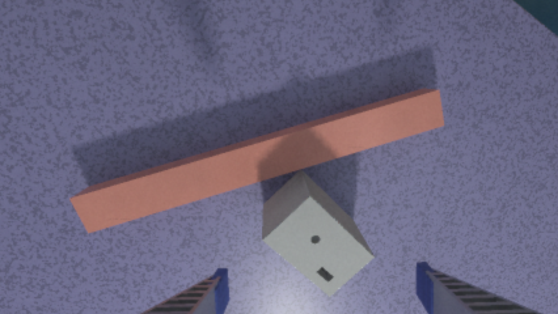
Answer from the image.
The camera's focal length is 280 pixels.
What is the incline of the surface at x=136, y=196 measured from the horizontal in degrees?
around 0°

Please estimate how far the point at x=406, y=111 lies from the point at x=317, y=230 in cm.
around 10.3 centimetres

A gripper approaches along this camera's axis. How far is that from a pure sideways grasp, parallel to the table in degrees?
around 74°

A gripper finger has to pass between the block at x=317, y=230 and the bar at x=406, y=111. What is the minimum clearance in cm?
around 0.8 centimetres

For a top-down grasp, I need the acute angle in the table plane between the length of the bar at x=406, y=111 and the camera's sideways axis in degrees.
around 17°

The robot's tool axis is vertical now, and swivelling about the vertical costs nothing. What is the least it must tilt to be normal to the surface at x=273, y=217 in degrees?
around 90°

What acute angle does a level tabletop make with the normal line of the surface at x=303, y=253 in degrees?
around 90°

